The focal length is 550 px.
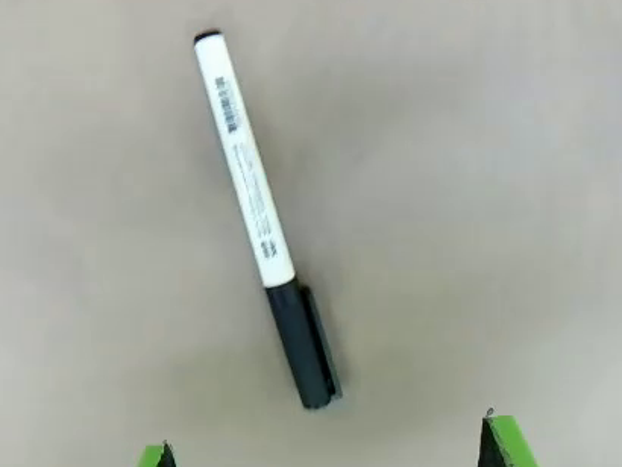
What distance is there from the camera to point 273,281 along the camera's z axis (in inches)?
7.45

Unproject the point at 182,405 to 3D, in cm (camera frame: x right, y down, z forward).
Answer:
(-5.1, 6.9, 20.9)

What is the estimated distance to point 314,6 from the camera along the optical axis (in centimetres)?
17.6

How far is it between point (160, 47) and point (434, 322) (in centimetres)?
14.0

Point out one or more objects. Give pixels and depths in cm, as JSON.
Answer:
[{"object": "black cap", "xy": [299, 344], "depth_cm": 19.1}]

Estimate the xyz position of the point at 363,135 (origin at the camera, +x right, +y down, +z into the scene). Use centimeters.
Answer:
(1.8, -3.3, 18.5)

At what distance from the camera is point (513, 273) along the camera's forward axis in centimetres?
19.2

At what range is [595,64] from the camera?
6.88 inches

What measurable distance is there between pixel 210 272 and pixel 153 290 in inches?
0.92

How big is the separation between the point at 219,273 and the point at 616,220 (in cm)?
15.1

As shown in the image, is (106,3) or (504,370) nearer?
(106,3)

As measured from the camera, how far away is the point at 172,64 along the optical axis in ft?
0.595

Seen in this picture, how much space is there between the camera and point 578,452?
0.208m

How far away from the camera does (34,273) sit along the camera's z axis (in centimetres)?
20.0

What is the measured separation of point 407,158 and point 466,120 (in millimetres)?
25

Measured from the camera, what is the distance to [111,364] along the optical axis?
20.7 cm

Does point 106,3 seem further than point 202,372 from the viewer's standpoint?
No
